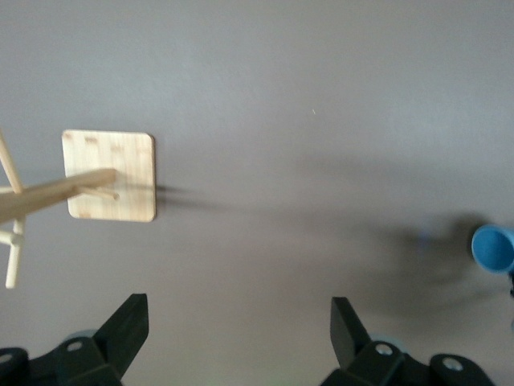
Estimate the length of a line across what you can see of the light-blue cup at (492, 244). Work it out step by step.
Physical size ~ 8.3 cm
Edges: (492, 225), (492, 272)
Apparent size = 272 - 225 = 47 px
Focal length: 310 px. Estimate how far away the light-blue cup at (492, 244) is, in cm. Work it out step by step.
Distance = focal length * physical size / apparent size = 310 * 8.3 / 47 = 54.7 cm
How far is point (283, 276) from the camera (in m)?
0.608
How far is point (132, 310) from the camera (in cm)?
13.2
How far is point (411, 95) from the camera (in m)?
0.530
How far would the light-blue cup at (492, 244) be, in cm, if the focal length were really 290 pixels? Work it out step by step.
Distance = focal length * physical size / apparent size = 290 * 8.3 / 47 = 51.2 cm
